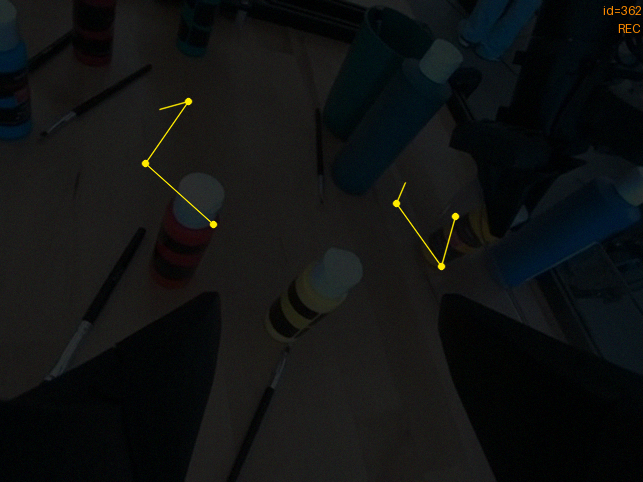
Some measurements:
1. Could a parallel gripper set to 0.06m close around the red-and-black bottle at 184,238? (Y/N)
Y.
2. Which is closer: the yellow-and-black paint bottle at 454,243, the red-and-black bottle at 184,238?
The red-and-black bottle.
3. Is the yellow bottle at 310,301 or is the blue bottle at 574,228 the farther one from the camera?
The blue bottle.
